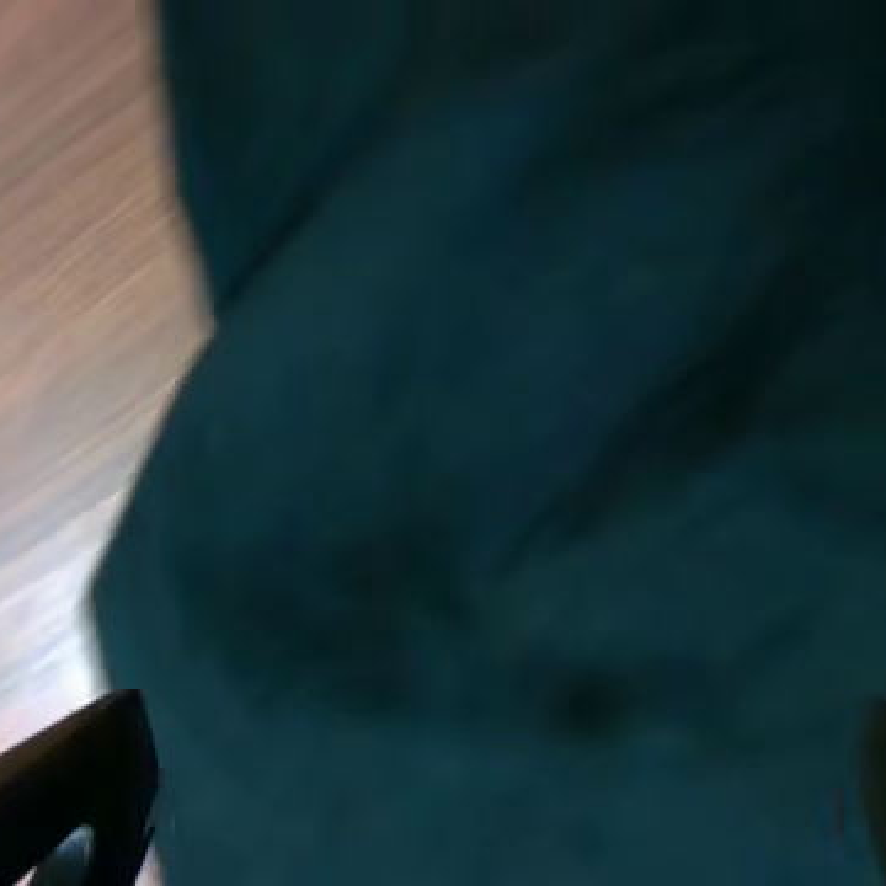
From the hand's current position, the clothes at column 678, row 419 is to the right.
